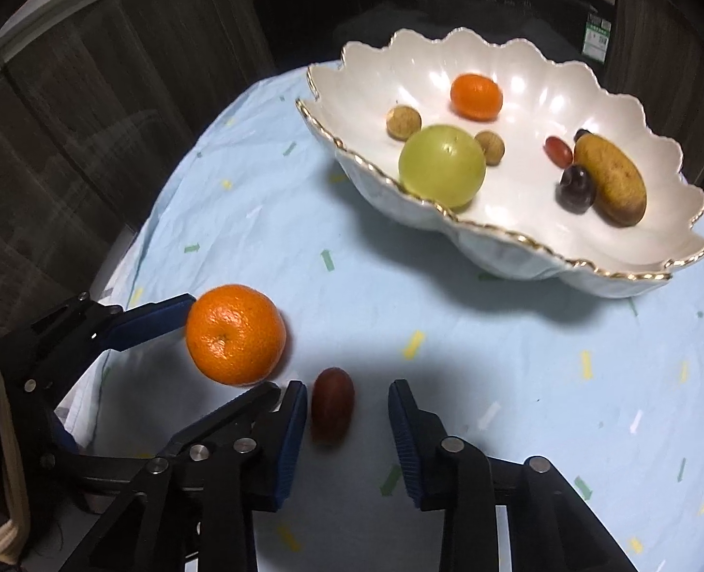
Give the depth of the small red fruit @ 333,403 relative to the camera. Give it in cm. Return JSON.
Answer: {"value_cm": 11.4}
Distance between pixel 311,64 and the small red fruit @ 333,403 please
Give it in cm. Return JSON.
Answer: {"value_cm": 56.8}
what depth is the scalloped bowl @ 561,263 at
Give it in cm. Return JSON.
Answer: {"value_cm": 7.8}
